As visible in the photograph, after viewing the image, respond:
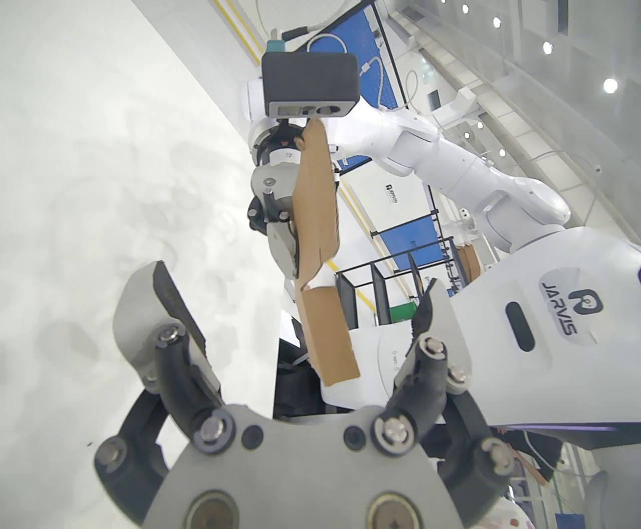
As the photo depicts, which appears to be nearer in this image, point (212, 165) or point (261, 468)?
point (261, 468)

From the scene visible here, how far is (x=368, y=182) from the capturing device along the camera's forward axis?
11.541ft

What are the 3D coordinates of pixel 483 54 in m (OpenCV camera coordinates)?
(3.218, -3.886, 3.965)

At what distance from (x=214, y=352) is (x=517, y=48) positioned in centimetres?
575.8

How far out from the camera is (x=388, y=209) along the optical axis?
3.761 m

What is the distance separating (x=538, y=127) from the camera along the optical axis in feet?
11.627

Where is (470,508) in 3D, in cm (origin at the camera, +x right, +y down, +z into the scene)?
(3.8, 5.6, 5.0)

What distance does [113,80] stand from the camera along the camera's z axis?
319 mm

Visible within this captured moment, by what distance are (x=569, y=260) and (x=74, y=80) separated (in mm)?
685

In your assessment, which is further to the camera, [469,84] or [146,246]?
[469,84]

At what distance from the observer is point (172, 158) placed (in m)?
0.383

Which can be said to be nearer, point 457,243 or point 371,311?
point 457,243

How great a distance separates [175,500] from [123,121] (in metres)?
0.442

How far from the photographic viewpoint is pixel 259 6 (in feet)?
6.711

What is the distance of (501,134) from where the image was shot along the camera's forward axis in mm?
4057

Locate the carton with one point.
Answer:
(318, 224)

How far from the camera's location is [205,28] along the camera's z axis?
1697 millimetres

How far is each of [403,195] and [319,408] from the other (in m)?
3.479
